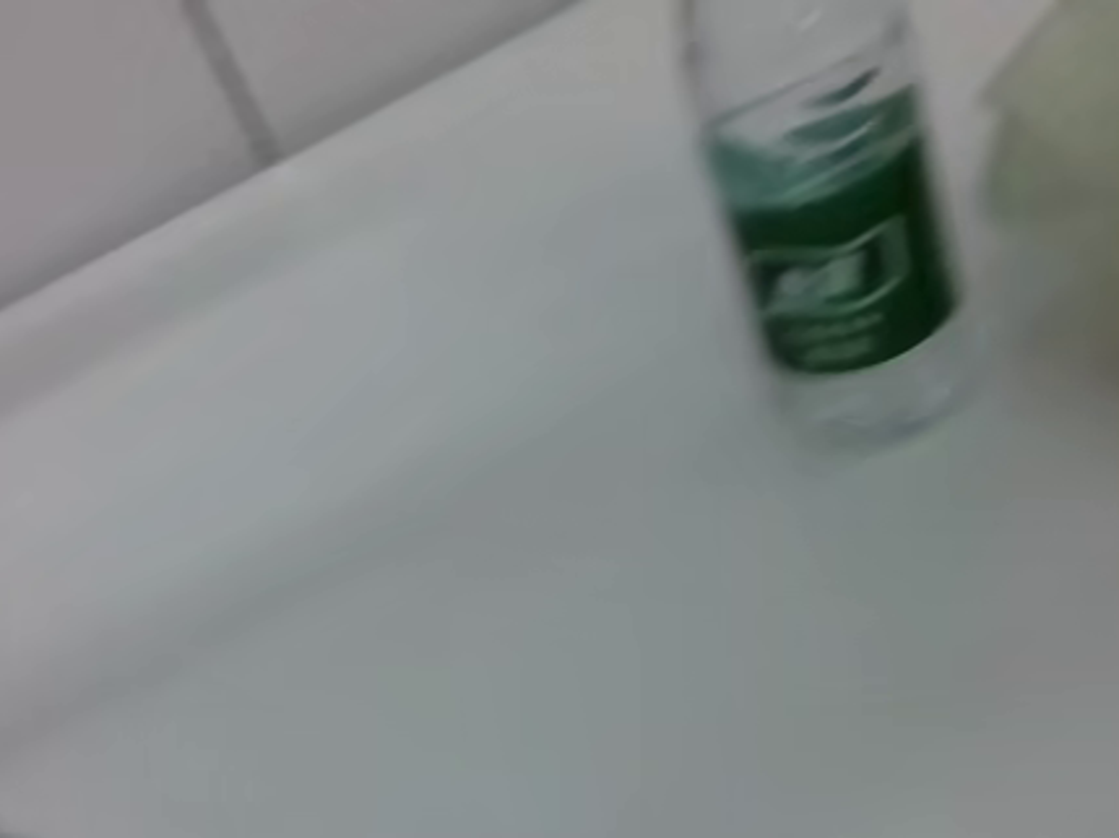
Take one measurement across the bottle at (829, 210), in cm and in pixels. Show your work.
Actual span ≈ 5.7 cm
Opposite edges: (731, 229), (938, 191)
Span in pixels = √((938 - 731)² + (229 - 191)²) = 210 px
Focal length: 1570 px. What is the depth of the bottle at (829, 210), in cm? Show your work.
Depth = focal length × actual span / span in pixels = 1570 × 5.7 / 210 = 42.6 cm
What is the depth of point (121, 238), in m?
0.81
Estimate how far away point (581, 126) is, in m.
0.72
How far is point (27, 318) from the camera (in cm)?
77.9
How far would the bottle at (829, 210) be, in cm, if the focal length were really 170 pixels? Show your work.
Depth = focal length × actual span / span in pixels = 170 × 5.7 / 210 = 4.6 cm
